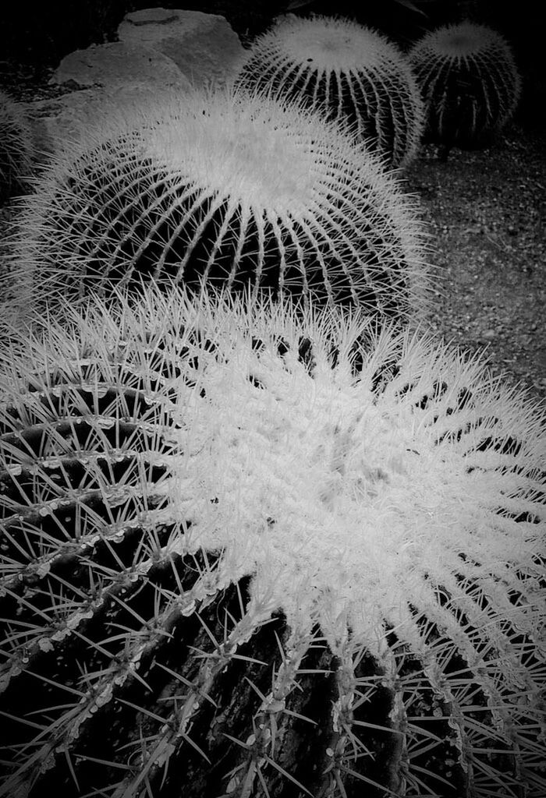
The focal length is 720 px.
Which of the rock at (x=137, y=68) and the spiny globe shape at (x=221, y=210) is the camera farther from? I think the rock.
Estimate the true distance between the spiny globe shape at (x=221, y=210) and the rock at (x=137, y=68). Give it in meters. It's about 1.07 metres.
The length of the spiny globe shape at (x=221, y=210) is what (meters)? Estimated 0.57 metres.
